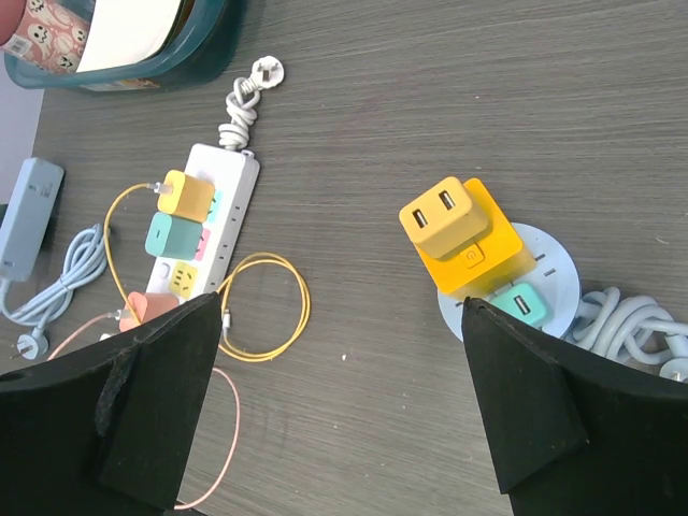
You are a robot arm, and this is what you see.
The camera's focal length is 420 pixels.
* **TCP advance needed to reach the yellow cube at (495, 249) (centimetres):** 8.6
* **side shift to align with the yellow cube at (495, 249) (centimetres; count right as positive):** 9.3
